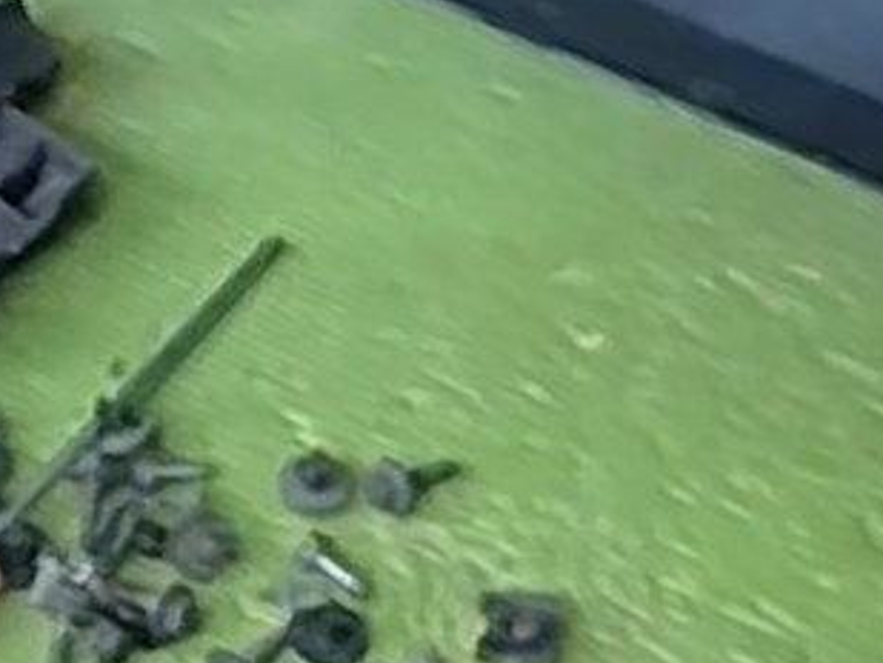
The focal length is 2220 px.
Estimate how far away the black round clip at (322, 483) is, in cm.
61.0
